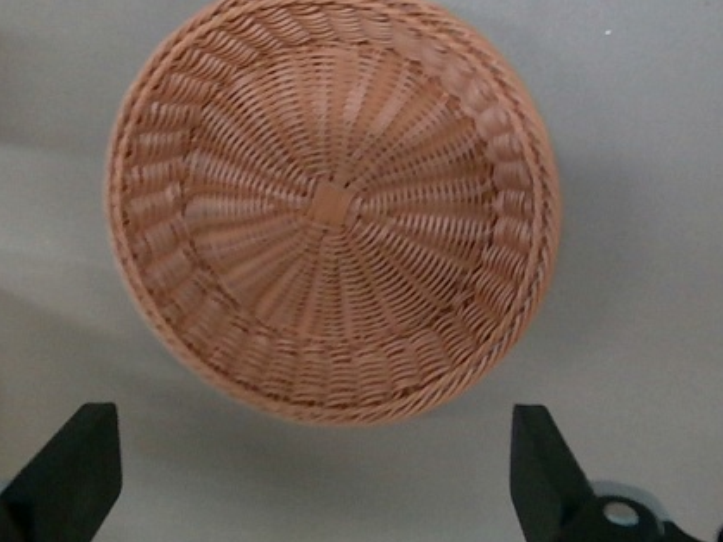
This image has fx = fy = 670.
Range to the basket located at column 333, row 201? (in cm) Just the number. 46.4
